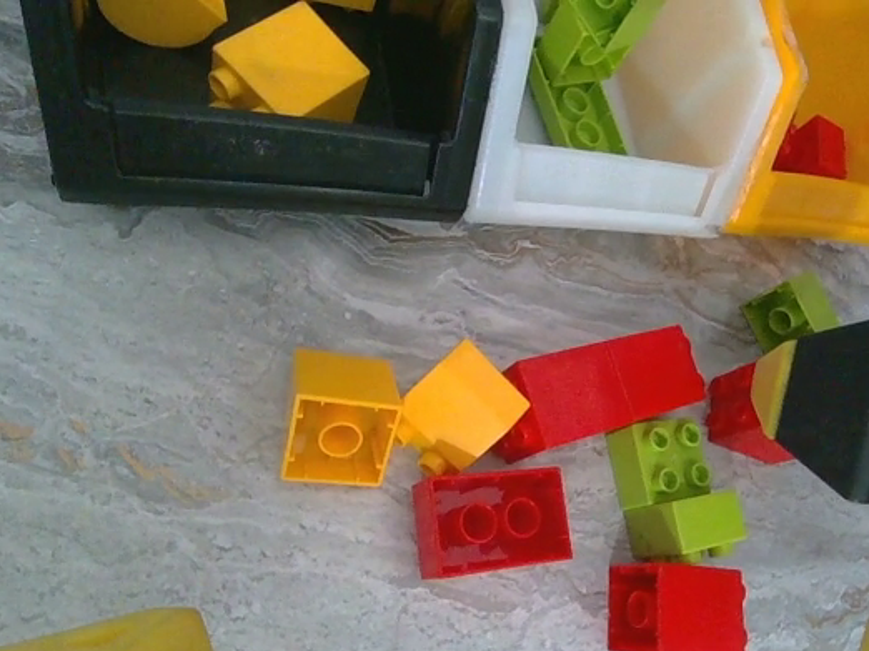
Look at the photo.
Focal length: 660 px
1. In the wrist camera image, does the black bin seen at (x=250, y=152) need to be moved right or left to be at the loose legos seen at (x=601, y=392)?
Options: right | left
right
2. In this photo, which way must the black bin seen at (x=250, y=152) travel vertically to reach the loose legos seen at (x=601, y=392): up or down?
Options: up | down
down
